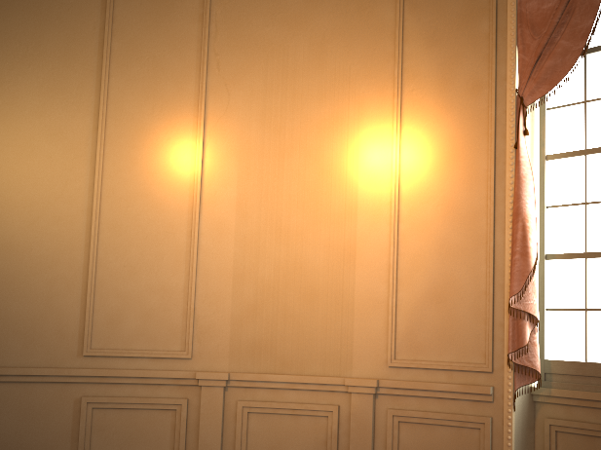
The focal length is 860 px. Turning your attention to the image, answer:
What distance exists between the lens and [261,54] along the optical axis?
6.02 meters

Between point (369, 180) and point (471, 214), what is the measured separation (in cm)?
75

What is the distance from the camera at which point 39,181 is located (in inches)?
230

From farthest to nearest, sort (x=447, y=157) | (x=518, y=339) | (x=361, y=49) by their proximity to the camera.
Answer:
(x=361, y=49)
(x=447, y=157)
(x=518, y=339)

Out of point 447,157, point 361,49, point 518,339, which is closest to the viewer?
point 518,339

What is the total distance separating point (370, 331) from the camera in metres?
5.56

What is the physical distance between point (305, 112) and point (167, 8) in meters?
1.24

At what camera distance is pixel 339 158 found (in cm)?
579

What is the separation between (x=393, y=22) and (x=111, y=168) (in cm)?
214

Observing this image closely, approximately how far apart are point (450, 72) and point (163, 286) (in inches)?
93.6

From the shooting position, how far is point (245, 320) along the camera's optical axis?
5.81 m

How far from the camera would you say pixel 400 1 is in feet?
18.8

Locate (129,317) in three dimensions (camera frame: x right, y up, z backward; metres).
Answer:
(-1.14, -0.61, -5.85)

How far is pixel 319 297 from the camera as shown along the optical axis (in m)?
5.71

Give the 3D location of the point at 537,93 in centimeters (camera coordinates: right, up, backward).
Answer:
(143, 80, -514)

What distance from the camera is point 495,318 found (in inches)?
202

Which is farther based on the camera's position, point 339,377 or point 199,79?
point 199,79

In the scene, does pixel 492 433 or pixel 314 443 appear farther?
pixel 314 443

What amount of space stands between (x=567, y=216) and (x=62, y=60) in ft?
11.5

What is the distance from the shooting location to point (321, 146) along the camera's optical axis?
5833mm

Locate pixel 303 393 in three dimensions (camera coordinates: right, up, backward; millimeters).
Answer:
(21, -1099, -5667)

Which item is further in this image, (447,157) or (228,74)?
(228,74)

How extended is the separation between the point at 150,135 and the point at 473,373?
106 inches
